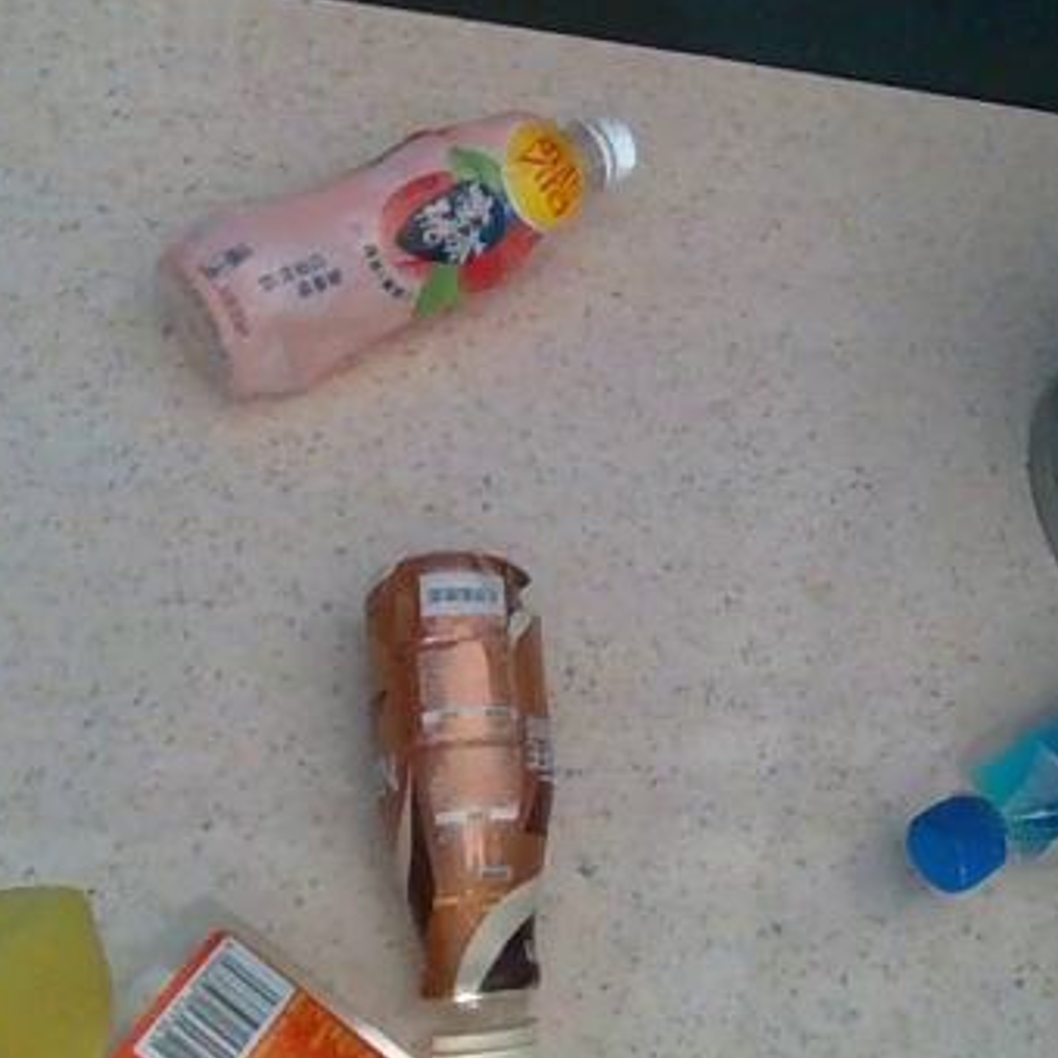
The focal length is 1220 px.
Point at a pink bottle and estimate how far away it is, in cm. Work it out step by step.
Pixel: (284, 284)
Opposite edges: (373, 167), (444, 309)
Apparent size = √((444 - 373)² + (309 - 167)²) = 159 px
Real size ≈ 6.0 cm
Distance = focal length · real size / apparent size = 1220 · 6.0 / 159 = 46.0 cm
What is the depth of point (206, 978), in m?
0.316
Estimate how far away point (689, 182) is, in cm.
59.7
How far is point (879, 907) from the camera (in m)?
0.445
